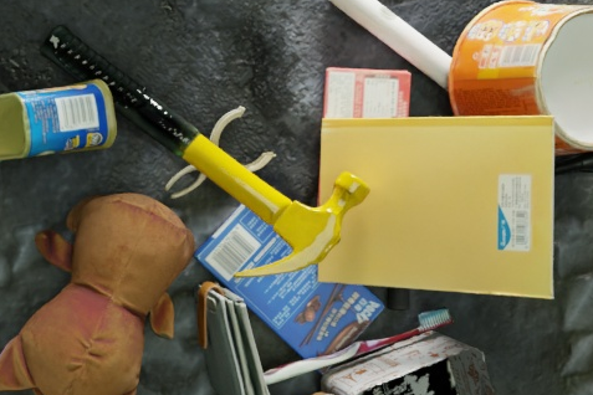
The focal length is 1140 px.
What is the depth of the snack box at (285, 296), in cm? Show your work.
Endpoints: (223, 222), (355, 341)
Real size ≈ 15.7 cm
Size in pixels = √((355 − 223)² + (341 − 222)²) = 178 px
Distance from the camera = focal length × real size ÷ size in pixels = 1140 × 15.7 ÷ 178 = 100.6 cm
